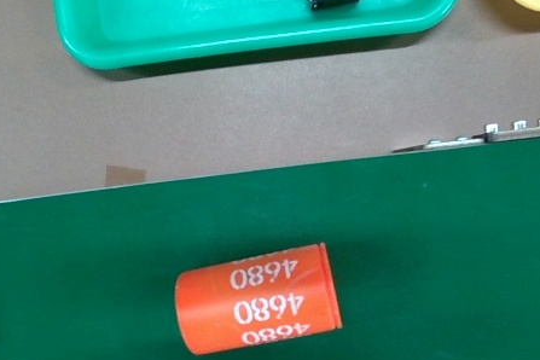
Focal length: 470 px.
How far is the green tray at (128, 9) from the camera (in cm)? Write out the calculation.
True span: about 24.7 cm
Edge pixels: (54, 10), (450, 10)
Span in the image = 450 - 54 = 396 px
Depth = focal length * true span / span in the image = 470 * 24.7 / 396 = 29.3 cm
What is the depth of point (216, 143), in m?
0.327
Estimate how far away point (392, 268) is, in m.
0.264
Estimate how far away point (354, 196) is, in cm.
25.8
